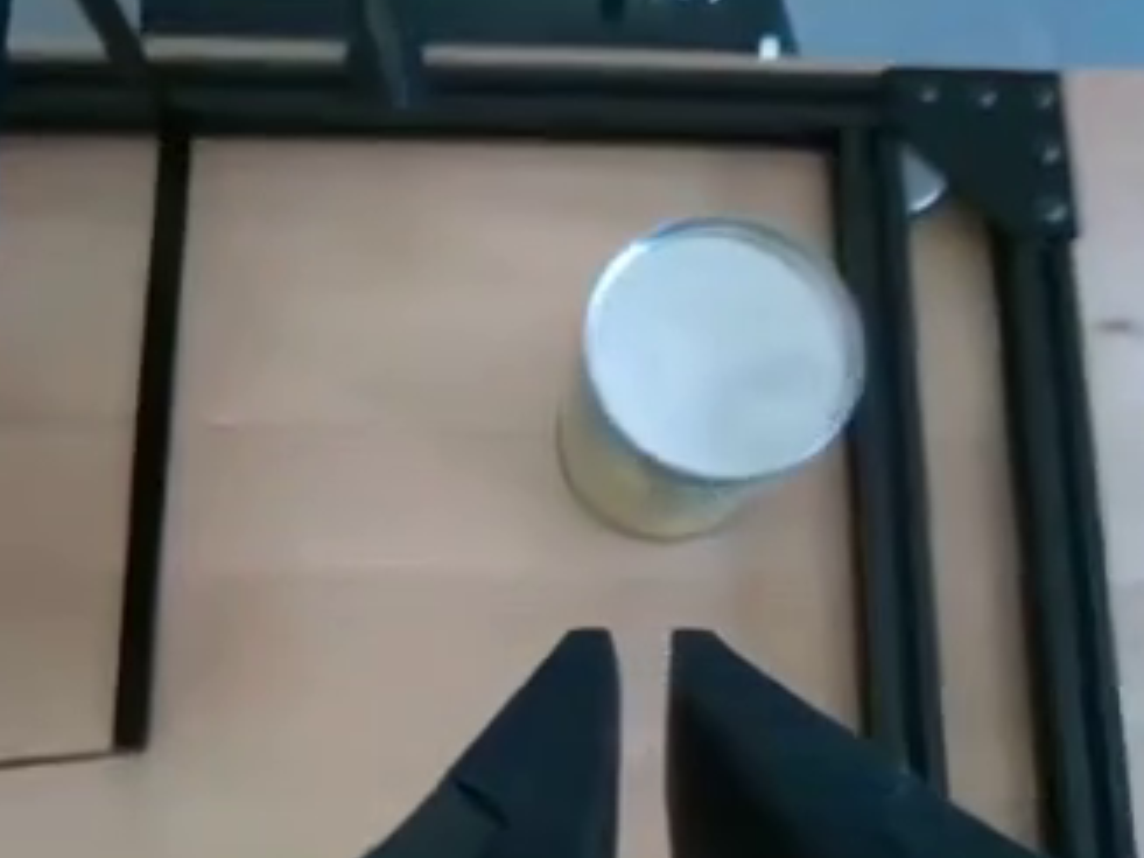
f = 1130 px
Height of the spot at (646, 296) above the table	93 millimetres
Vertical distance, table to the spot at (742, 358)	91 millimetres
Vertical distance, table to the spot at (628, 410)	93 millimetres
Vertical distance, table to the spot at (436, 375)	0 millimetres
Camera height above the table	359 millimetres
